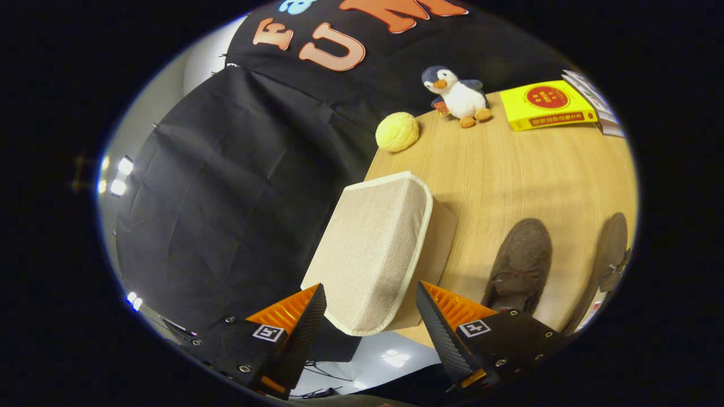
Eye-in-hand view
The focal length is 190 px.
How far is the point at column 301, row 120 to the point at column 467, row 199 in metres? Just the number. 1.079
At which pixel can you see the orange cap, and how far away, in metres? Orange cap not found.
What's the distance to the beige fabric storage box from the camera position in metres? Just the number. 0.253
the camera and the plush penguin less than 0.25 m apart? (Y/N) N.
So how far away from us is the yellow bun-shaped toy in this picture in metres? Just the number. 0.591
